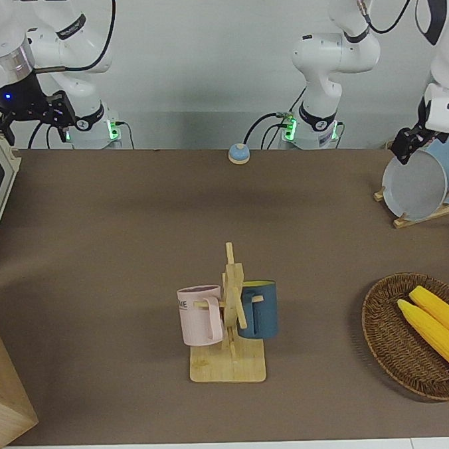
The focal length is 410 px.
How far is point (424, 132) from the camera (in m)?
0.71
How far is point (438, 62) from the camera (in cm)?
60.5
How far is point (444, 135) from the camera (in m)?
0.79
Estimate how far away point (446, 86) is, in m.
0.60
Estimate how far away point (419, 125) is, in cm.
71.2
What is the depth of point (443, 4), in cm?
56.1
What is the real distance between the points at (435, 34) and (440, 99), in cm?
9.3
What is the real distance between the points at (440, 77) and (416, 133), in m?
0.13
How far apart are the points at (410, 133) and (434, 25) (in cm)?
18.4
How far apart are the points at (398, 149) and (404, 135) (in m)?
0.04
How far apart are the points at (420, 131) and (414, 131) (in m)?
0.01
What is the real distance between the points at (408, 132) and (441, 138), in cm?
13.8
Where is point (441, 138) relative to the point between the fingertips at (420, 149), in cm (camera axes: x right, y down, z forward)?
3.7, -2.1, -0.7
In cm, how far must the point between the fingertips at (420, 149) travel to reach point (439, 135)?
4.3
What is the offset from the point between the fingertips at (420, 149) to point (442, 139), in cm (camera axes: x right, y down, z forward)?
3.9, -1.8, -0.8
